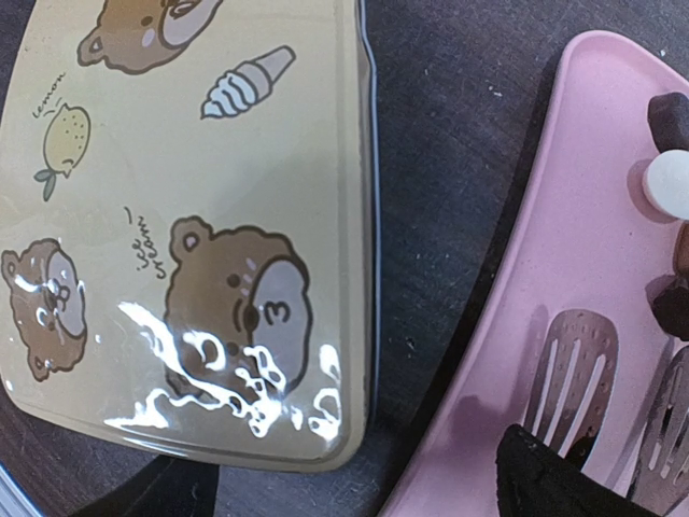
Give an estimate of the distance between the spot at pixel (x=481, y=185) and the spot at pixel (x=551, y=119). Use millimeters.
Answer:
About 36mm
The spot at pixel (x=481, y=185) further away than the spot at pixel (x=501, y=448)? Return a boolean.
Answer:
True
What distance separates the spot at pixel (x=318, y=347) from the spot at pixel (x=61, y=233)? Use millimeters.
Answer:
About 72mm
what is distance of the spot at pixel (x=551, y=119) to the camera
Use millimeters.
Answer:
About 107mm
